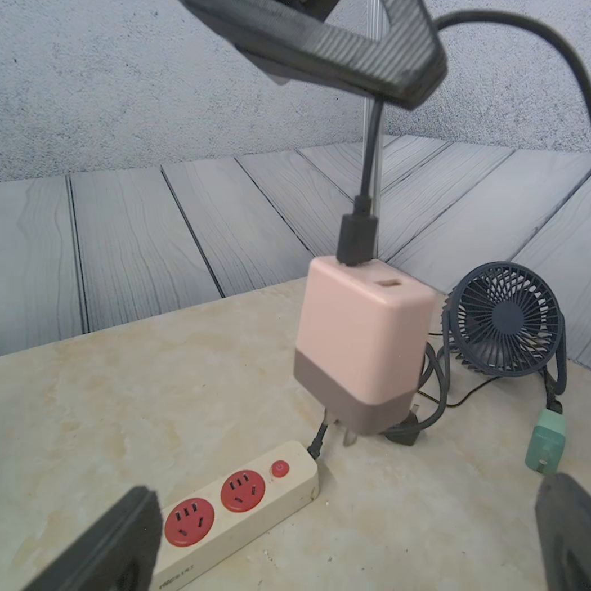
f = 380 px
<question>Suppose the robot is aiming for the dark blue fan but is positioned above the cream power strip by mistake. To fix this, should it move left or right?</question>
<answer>right</answer>
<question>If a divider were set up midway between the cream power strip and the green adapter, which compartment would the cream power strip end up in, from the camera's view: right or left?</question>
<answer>left</answer>
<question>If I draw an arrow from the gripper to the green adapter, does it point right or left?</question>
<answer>right</answer>
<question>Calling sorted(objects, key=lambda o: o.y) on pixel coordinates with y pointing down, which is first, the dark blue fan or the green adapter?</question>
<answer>the dark blue fan</answer>
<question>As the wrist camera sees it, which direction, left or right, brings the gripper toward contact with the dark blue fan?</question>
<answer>right</answer>
